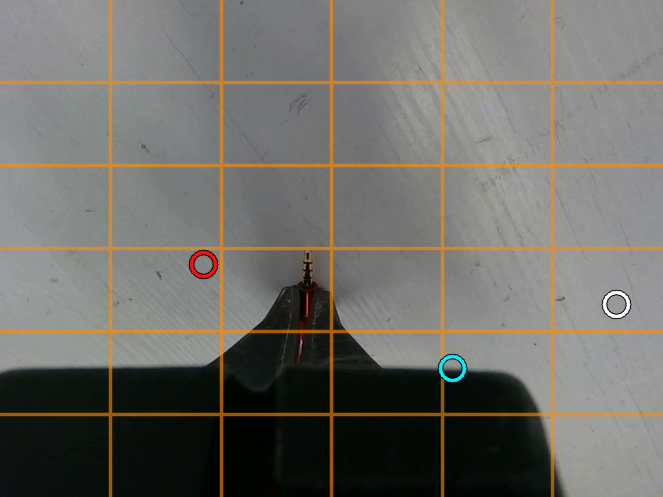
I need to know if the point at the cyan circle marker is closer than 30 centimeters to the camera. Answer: yes
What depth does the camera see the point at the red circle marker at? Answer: approximately 14.8 centimeters
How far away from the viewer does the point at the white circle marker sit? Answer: approximately 14.5 centimeters
